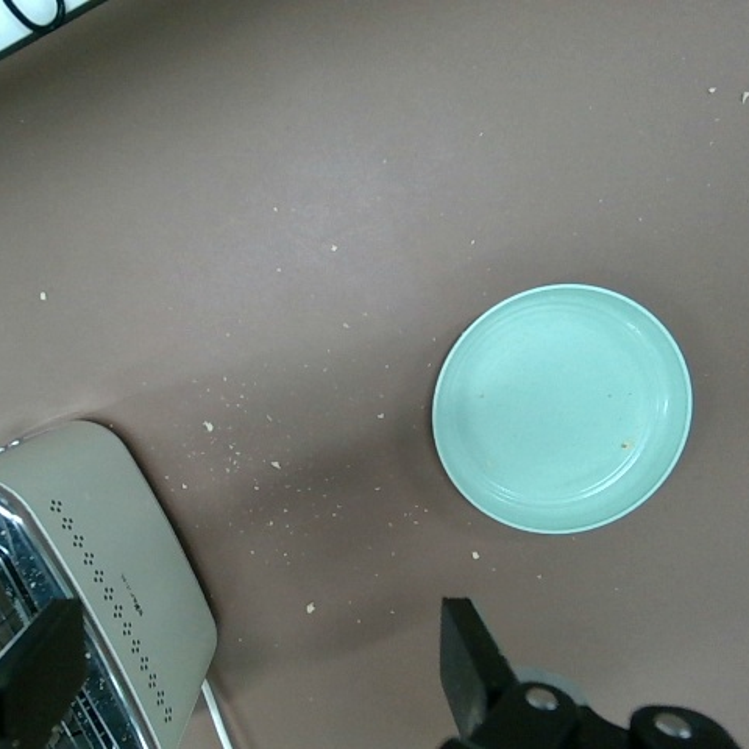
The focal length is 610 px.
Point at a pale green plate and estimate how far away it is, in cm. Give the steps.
Pixel: (564, 401)
Edge pixels: (434, 408), (690, 408)
Size in pixels = 690 - 434 = 256 px
Real size: about 19.8 cm
Distance = focal length * real size / size in pixels = 610 * 19.8 / 256 = 47.2 cm
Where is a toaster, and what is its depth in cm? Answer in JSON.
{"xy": [53, 515], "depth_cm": 37.0}
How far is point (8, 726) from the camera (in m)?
0.112
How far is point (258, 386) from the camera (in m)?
0.505
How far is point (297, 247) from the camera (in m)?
0.485
